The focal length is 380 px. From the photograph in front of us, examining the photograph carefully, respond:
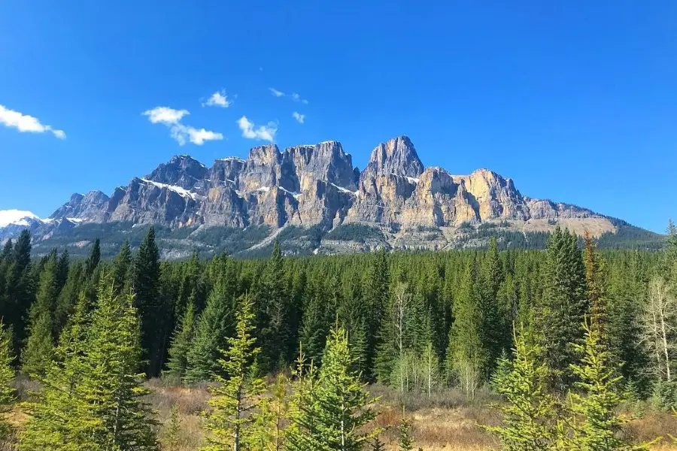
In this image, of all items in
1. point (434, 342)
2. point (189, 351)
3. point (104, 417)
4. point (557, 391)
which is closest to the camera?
point (104, 417)

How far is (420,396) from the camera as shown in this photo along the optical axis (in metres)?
34.9

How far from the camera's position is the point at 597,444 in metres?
10.1

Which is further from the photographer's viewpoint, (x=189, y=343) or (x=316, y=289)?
(x=316, y=289)

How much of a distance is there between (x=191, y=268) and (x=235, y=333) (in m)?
29.6

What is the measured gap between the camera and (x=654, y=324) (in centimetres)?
3353

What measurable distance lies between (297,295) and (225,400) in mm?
49978

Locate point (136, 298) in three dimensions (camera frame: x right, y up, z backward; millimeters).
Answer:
(-24994, -9076, -47594)

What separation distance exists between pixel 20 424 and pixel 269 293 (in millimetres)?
34640

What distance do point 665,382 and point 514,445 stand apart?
26702 mm

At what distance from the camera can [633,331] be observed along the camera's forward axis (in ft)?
144

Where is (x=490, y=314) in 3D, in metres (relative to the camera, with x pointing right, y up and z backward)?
(19.68, -11.52, -49.69)

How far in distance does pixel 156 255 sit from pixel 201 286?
1227cm

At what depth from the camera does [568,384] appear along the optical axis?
34.0 metres

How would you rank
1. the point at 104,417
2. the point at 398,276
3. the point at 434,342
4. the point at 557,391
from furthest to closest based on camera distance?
the point at 398,276
the point at 434,342
the point at 557,391
the point at 104,417

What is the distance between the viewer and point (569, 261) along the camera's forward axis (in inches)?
1438

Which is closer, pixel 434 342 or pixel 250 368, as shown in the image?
pixel 250 368

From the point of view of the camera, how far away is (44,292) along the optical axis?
5378 centimetres

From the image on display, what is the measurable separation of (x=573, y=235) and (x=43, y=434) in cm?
4488

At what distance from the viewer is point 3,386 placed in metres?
16.0

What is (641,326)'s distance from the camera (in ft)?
114

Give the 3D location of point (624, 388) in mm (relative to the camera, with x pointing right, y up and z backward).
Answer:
(24931, -14251, -33500)
